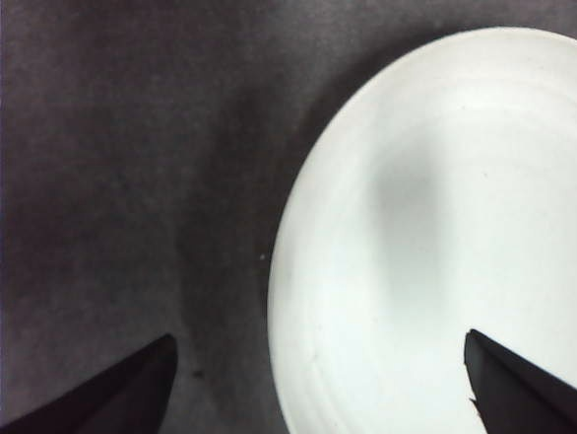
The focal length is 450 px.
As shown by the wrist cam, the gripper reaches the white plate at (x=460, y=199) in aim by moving up.
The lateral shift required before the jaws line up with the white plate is 57 mm right.
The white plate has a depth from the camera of 188 mm.
